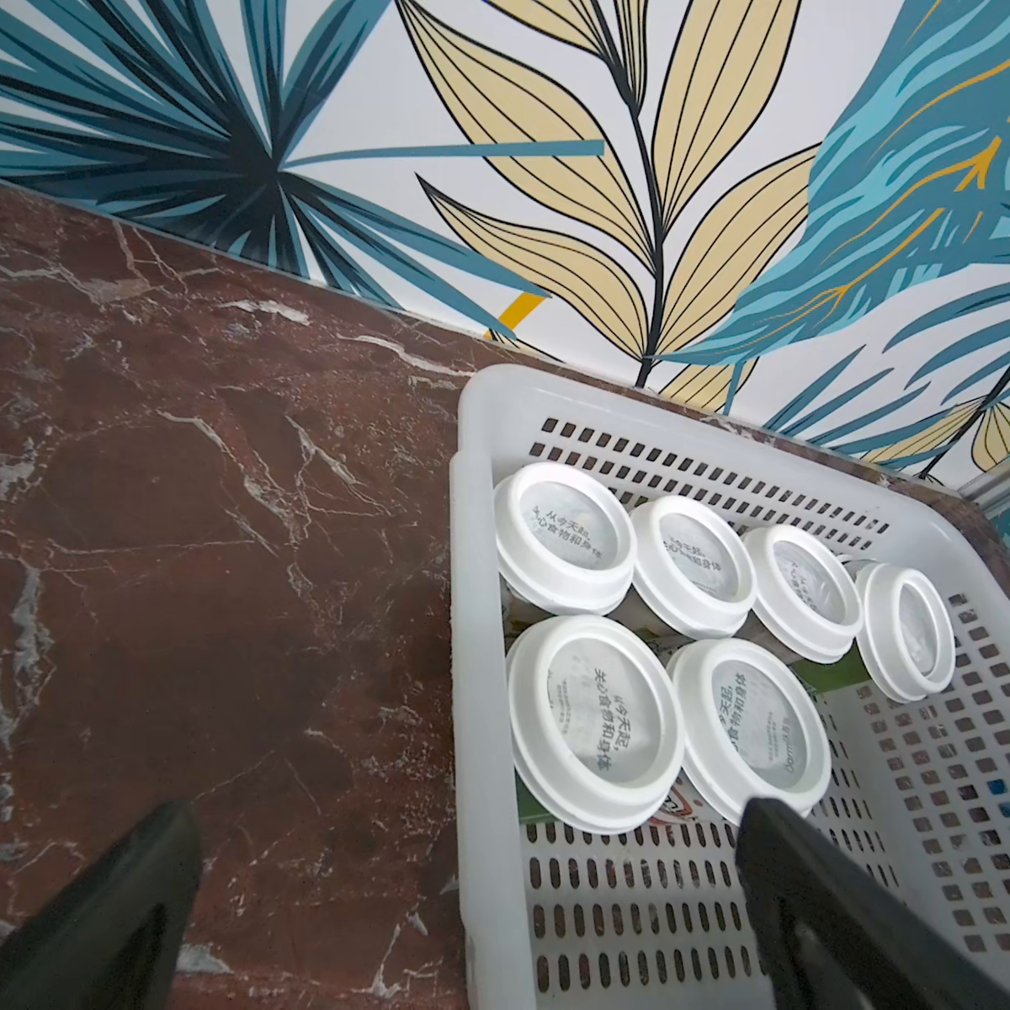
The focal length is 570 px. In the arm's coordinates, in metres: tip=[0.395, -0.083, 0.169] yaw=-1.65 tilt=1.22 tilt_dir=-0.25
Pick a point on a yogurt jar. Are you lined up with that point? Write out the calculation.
Yogurt jar: pixel (595, 717)
Where the gripper would land if it went straight down: (284, 932)
Offset right in the image ≈ 0.087 m
Offset up in the image ≈ 0.057 m
Image right, in the arm's axes = (cos(yaw), sin(yaw)) = (cos(-1.65), sin(-1.65)) = (-0.079, -0.997)
Image up, in the arm's axes = (-sin(yaw), cos(yaw)) = (0.997, -0.079)
Move = offset right · image right + offset up · image up = 0.087 · (-0.079, -0.997) + 0.057 · (0.997, -0.079) = (0.050, -0.091) m
Goal = tip + move = (0.395, -0.083) + (0.050, -0.091) = (0.445, -0.174) m
Distance to move = √(0.050² + (-0.091)²) = 0.104 m
Lined up (within 0.02 m)? 0.104 ≥ 0.02, so no
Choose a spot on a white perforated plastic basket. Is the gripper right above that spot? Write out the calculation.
White perforated plastic basket: pixel (982, 805)
Where the gripper would land if it went straight down: (284, 932)
Offset right in the image ≈ 0.352 m
Offset up in the image ≈ 0.061 m
Image right, in the arm's axes = (cos(yaw), sin(yaw)) = (cos(-1.65), sin(-1.65)) = (-0.079, -0.997)
Image up, in the arm's axes = (-sin(yaw), cos(yaw)) = (0.997, -0.079)
Move = offset right · image right + offset up · image up = 0.352 · (-0.079, -0.997) + 0.061 · (0.997, -0.079) = (0.033, -0.356) m
Goal = tip + move = (0.395, -0.083) + (0.033, -0.356) = (0.428, -0.439) m
Distance to move = √(0.033² + (-0.356)²) = 0.358 m
Lined up (within 0.02 m)? 0.358 ≥ 0.02, so no
